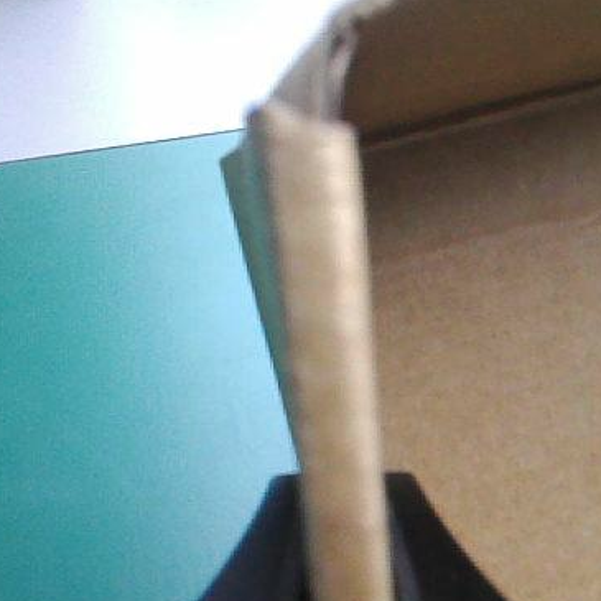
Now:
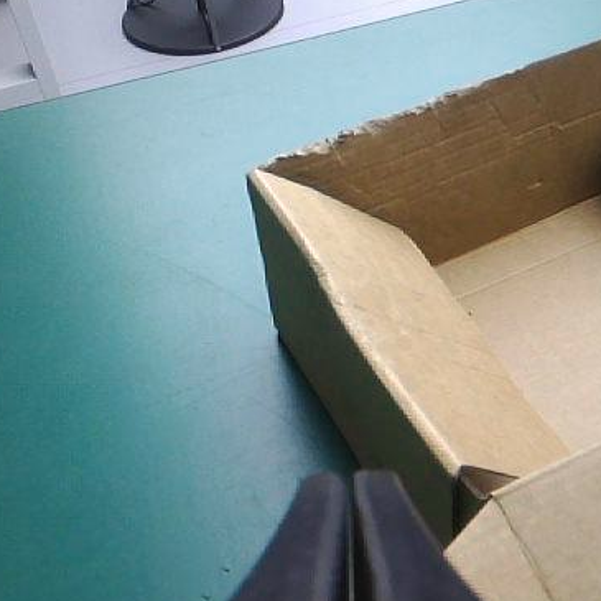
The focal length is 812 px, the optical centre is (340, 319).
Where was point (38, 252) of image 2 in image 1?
out of view
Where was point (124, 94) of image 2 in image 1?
[66, 182]
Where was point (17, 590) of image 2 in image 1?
out of view
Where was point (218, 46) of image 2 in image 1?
out of view
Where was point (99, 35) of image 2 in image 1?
out of view
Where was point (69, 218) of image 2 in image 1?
out of view
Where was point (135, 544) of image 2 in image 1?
out of view
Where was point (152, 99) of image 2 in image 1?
[98, 197]
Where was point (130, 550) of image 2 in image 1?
out of view
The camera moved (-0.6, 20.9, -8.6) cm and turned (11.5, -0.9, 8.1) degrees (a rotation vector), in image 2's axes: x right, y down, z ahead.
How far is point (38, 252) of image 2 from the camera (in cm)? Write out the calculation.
Match in image 1: out of view, so can't triangulate
Depth by eye ≈ 48.1 cm
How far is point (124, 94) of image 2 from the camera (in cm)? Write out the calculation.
Match in image 1: (66, 182)
Lens distortion: small
Corrected for the turn = (66, 182) rotated by (-11.5, 0.9, -8.1) degrees = (78, 384)
Disparity in y = 384 - 94 = 290 px
Pixels from centre = 384 - 319 = 65 px
Depth = (focal length * move down - pixels from centre * move ahead) / disparity = (812 * 20.9 - 65 * (-8.6)) / 290 = (16970.8 - (-559)) / 290 = 17529.8 / 290 = 60.4 cm
